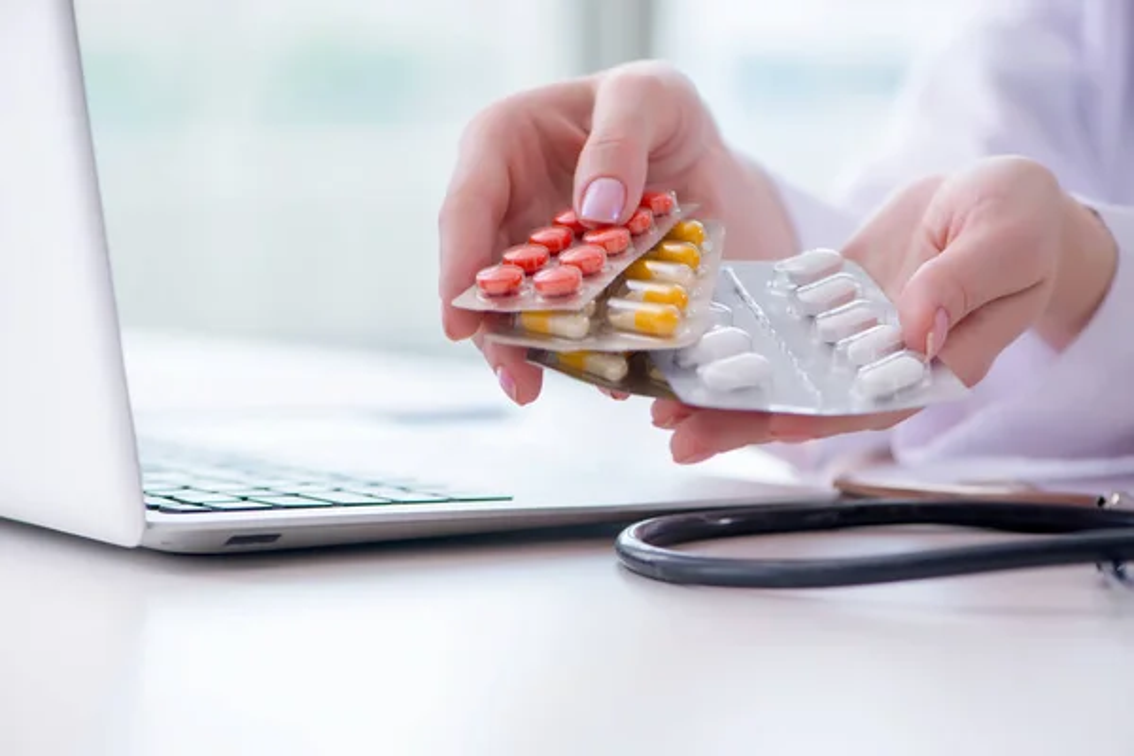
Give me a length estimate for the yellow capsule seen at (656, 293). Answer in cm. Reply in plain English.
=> Along its longest axis, the yellow capsule seen at (656, 293) measures 2 centimeters.
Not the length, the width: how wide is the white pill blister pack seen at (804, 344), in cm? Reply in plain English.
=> Measured across, the white pill blister pack seen at (804, 344) comes to 5 centimeters.
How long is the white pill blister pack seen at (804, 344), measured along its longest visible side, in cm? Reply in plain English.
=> A ruler laid along the white pill blister pack seen at (804, 344) would read about 10 centimeters.
